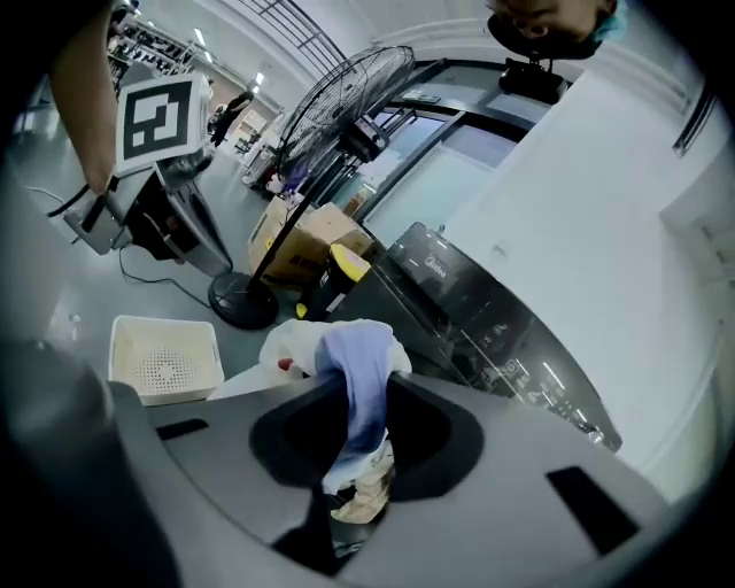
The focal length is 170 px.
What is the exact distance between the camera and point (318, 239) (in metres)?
1.130

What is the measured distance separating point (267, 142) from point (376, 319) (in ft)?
15.845

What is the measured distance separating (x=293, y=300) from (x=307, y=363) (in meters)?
1.272

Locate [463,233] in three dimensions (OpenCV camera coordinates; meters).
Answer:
(0.561, -0.334, 0.970)

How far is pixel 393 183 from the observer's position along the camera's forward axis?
5.585ft

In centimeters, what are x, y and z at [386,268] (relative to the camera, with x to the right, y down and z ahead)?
(2.8, -3.9, 33.3)

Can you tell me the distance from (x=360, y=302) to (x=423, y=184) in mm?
1713

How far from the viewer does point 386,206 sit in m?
1.753

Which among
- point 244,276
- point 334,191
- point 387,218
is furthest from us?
point 334,191

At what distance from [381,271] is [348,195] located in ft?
6.962

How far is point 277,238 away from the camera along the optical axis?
0.769m

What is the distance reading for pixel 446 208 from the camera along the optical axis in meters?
1.394

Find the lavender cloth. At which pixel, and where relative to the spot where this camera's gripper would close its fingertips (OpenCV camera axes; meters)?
(358, 391), offset (0.000, 0.005, -0.017)

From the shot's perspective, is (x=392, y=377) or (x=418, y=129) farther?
(x=418, y=129)

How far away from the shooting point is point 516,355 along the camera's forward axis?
184 mm

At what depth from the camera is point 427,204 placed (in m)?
1.497

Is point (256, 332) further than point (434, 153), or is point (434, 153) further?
point (434, 153)

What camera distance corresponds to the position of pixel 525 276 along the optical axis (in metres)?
0.750
